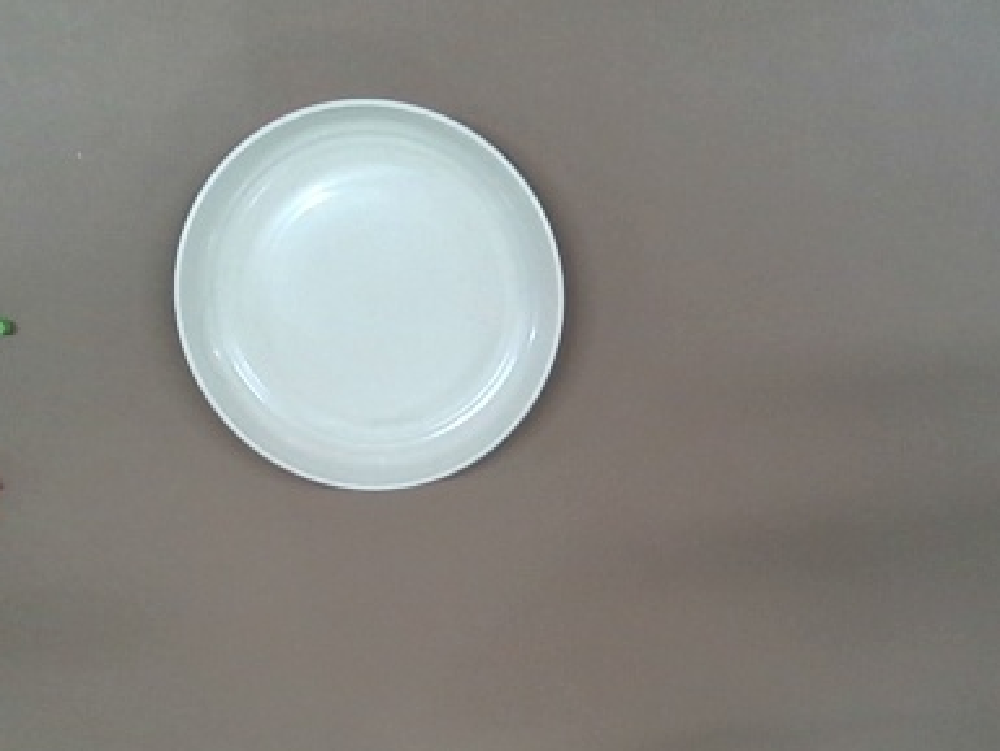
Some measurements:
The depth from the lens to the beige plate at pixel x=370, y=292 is 53.3 centimeters.
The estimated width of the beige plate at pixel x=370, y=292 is 19.9 centimeters.
